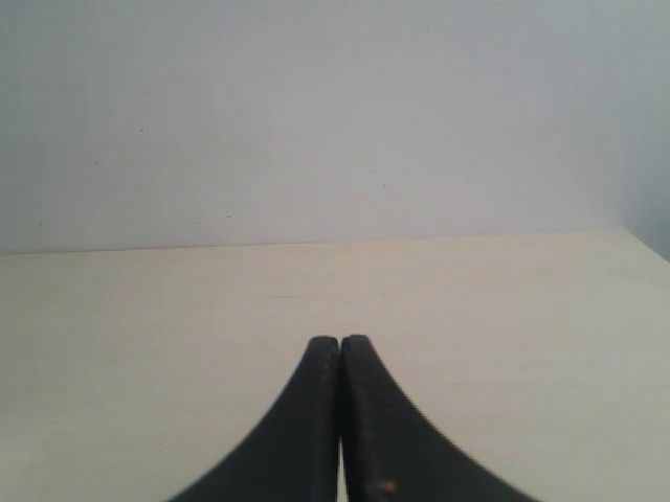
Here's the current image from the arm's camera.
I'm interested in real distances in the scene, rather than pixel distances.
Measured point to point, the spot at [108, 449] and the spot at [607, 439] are 37.6 centimeters apart.
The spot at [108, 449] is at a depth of 39.5 centimeters.
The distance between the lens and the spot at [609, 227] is 72.1 centimeters.
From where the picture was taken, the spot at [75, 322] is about 54.9 centimeters away.
